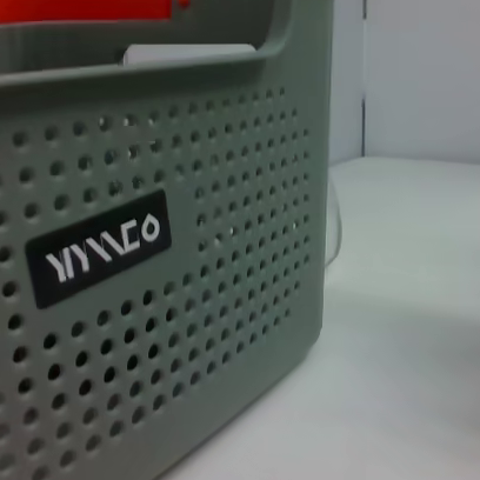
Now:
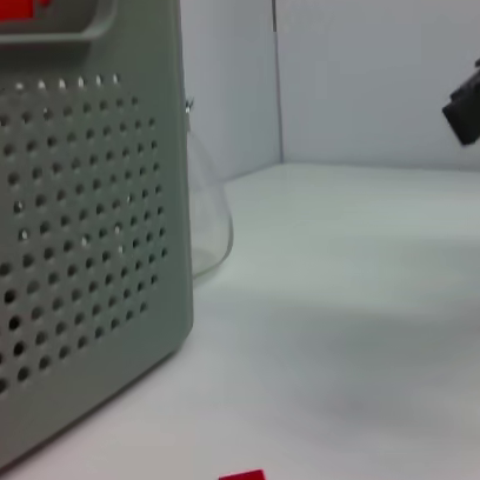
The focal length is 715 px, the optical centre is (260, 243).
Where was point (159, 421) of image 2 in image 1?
[306, 426]
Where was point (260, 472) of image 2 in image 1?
out of view
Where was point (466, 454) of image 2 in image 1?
out of view
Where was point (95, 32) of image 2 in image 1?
[273, 49]
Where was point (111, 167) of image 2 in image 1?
[271, 178]
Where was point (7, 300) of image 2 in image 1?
[187, 308]
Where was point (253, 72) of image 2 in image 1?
[341, 64]
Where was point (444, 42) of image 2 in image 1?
out of view
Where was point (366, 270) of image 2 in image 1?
[478, 276]
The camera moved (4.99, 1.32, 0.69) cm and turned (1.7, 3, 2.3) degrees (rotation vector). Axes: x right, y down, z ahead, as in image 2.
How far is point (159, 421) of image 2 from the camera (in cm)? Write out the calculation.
Match in image 1: (306, 426)
Lens distortion: small
Without the rotation = (306, 426) rotated by (-1.7, -3, -2.3) degrees = (276, 447)
Shift in x = 276 − 159 = 117 px
Pixels from centre = 276 − 260 = 16 px
Depth = (focal length × move right − pixels from centre × move ahead) / shift = (715 × 4.99 − 16 × 0.69) / 117 = (3567.85 − 11.04) / 117 = 3556.81 / 117 = 30.4 cm
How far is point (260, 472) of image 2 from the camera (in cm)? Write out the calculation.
Match in image 1: out of view, so can't triangulate
Depth by eye ≈ 24.1 cm
